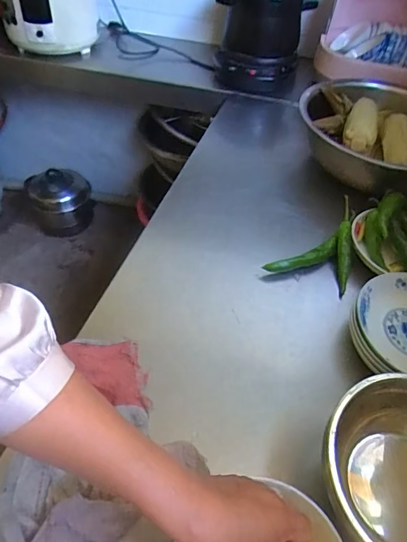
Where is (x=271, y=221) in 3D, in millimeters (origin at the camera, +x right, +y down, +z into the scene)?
(129, -94, 778)

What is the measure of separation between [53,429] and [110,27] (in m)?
1.456

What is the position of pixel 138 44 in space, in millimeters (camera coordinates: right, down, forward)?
(-202, -707, 1289)

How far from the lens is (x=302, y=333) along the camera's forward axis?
60.5 centimetres

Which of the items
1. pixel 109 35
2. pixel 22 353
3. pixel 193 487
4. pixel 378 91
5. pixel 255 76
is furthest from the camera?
pixel 109 35

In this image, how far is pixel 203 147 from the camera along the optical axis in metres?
0.936

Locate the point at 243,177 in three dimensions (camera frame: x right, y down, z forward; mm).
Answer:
(87, -203, 895)

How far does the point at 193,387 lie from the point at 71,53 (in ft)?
3.544

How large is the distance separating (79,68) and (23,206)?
0.630 meters

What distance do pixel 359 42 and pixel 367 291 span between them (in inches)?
35.66

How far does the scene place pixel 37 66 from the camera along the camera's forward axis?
1.231 meters

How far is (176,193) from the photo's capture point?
31.28 inches

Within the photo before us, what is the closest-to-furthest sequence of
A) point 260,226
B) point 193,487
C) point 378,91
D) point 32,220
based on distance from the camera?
point 193,487
point 260,226
point 378,91
point 32,220

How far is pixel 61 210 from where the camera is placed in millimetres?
1594

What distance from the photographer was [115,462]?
28.7 cm

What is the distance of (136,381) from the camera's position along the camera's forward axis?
517mm

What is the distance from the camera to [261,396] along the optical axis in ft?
1.733

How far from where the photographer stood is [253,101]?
1.129 m

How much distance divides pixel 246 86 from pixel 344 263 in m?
0.689

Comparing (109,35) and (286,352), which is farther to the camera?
(109,35)

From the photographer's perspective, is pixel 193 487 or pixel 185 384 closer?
pixel 193 487

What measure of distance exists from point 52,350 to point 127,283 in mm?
338

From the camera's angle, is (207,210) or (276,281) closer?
(276,281)
